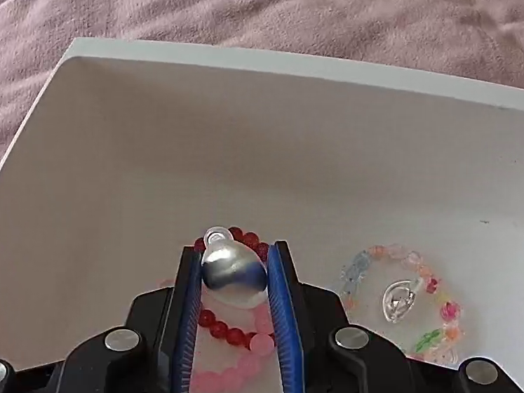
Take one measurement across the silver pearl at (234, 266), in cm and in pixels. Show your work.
Actual size ~ 1.9 cm
Endpoints: (231, 305), (237, 241)
Size in pixels = sqrt((237 - 231)**2 + (305 - 241)**2) = 64 px
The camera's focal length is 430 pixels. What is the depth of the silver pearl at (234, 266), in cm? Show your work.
Depth = focal length * actual size / size in pixels = 430 * 1.9 / 64 = 12.8 cm
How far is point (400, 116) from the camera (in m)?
0.18
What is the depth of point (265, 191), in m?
0.26
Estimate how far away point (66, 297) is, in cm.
22.2
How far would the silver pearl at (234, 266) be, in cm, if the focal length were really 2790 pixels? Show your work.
Depth = focal length * actual size / size in pixels = 2790 * 1.9 / 64 = 82.8 cm
